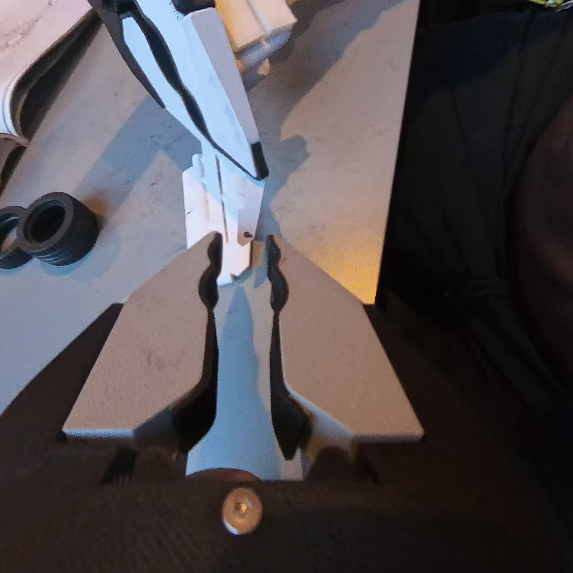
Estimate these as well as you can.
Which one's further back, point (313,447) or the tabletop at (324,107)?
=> the tabletop at (324,107)
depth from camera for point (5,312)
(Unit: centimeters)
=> 20.0 centimeters
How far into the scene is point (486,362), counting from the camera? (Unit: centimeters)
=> 26.0 centimeters
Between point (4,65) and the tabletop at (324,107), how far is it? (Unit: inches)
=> 11.8 inches
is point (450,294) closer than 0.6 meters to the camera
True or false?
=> true
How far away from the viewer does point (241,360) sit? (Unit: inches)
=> 6.6 inches
